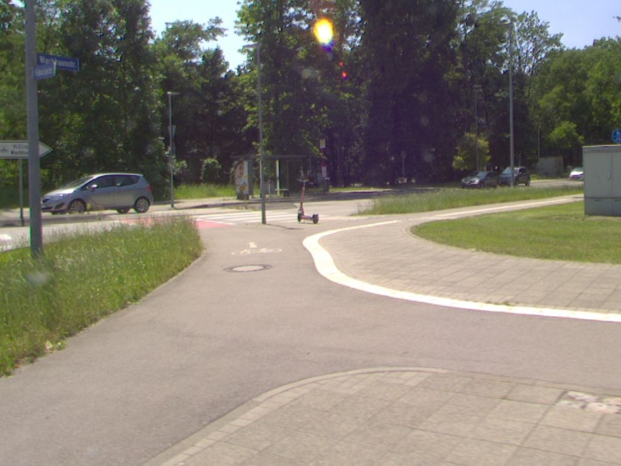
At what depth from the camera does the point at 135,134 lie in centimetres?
4024

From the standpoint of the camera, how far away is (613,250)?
9.47 metres

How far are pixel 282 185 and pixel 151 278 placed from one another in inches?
1505

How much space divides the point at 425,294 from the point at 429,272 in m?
1.41

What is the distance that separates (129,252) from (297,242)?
4.63 meters

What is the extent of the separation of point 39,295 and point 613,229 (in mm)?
10293

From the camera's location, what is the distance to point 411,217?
1986 cm

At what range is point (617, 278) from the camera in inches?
295

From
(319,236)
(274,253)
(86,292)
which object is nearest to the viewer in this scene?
(86,292)

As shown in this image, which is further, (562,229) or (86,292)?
(562,229)

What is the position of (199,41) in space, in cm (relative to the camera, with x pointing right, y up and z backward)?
(-958, 1593, -5720)

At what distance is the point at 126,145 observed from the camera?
39936 mm

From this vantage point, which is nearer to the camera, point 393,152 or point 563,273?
point 563,273

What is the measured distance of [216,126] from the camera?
57.9 meters

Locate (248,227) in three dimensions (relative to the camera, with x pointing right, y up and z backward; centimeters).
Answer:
(-171, 17, -1862)

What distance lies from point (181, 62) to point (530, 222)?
141 feet

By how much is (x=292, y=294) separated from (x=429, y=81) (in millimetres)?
52396

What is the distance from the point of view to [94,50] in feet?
125

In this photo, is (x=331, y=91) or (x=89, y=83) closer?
(x=89, y=83)

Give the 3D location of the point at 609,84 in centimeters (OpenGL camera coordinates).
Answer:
(2389, 1137, -5016)

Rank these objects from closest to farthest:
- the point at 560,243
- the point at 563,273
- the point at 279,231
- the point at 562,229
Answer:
1. the point at 563,273
2. the point at 560,243
3. the point at 562,229
4. the point at 279,231

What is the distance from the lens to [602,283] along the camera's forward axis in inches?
286

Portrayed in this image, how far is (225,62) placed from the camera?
59149 mm
